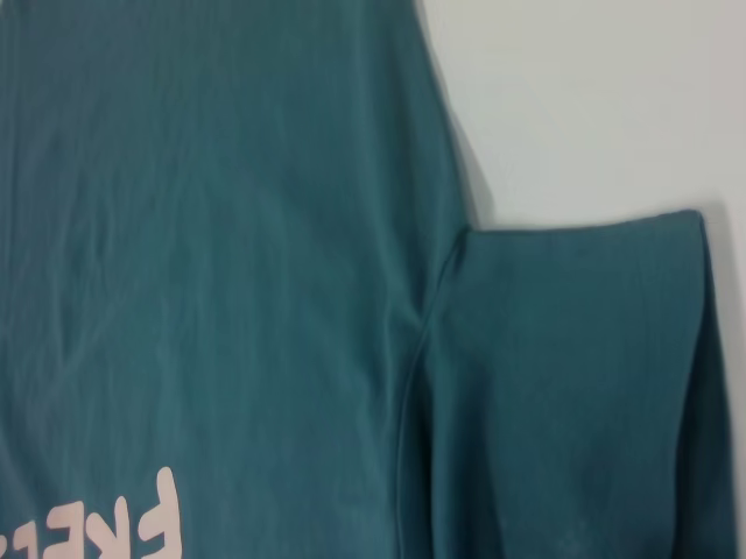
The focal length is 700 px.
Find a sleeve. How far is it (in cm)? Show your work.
Pixel: (568, 393)
Edges: (410, 412), (722, 383)
Size in pixels = sqrt((722 - 410)^2 + (412 - 383)^2) = 313 px
True size: about 10.1 cm
Distance from the camera = focal length * true size / size in pixels = 700 * 10.1 / 313 = 22.6 cm
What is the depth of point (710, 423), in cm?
19.6
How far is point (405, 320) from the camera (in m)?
0.26
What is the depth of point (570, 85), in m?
0.25
